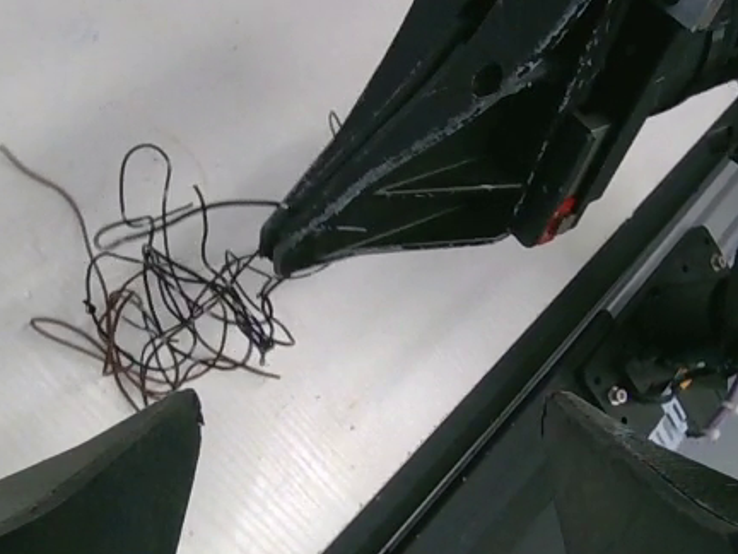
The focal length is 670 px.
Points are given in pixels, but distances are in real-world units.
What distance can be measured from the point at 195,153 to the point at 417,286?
0.159m

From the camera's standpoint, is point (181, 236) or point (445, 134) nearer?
point (445, 134)

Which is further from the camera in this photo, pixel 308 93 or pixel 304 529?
pixel 308 93

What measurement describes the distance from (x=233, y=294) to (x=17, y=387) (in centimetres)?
11.8

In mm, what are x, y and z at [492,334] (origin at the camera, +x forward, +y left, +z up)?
(462, -85, -40)

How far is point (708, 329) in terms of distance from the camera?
467 millimetres

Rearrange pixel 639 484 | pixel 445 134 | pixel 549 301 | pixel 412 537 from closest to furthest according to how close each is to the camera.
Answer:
pixel 639 484
pixel 445 134
pixel 412 537
pixel 549 301

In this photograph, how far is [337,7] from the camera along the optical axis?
0.438m

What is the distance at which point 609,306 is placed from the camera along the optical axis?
51.5 centimetres

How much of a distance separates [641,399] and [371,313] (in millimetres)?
230

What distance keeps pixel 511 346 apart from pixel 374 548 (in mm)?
167

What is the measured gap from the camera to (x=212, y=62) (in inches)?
15.39

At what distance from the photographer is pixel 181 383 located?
1.171 feet

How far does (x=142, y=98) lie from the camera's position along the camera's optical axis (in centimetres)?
36.9

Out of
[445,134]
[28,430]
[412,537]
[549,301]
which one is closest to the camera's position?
[445,134]

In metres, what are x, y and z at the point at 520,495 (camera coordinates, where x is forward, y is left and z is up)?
(0.449, -0.103, -0.149)

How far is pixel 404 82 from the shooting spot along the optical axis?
0.595 ft

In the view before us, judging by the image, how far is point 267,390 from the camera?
1.245ft

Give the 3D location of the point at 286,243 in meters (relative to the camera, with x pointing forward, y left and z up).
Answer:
(0.194, 0.024, 0.009)

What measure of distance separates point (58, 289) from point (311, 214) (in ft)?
0.662

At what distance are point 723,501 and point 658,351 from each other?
0.459m

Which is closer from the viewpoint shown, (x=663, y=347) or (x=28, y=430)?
(x=28, y=430)

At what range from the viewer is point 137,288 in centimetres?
35.4
